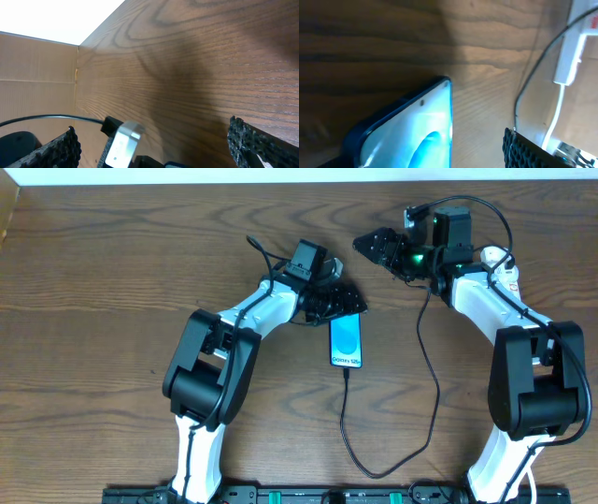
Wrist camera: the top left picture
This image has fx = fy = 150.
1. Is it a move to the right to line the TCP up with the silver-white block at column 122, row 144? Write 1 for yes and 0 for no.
0
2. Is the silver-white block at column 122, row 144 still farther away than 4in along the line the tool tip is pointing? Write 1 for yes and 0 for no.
0
